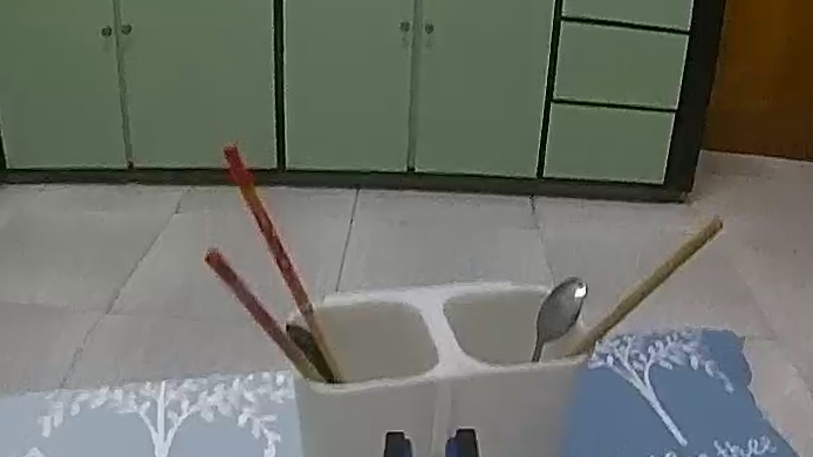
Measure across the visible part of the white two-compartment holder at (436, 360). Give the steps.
Real size ~ 13.6 cm
Edge pixels: (298, 403), (572, 393)
Size in the image = sqrt((572 - 298)**2 + (403 - 393)**2) = 274 px
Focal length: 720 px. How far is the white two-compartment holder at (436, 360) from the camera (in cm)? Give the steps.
Distance = focal length * real size / size in the image = 720 * 13.6 / 274 = 35.7 cm
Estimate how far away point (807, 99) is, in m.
2.435
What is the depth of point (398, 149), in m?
1.977
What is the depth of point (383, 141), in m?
1.964
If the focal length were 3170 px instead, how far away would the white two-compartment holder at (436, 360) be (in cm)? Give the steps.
Distance = focal length * real size / size in the image = 3170 * 13.6 / 274 = 157.3 cm
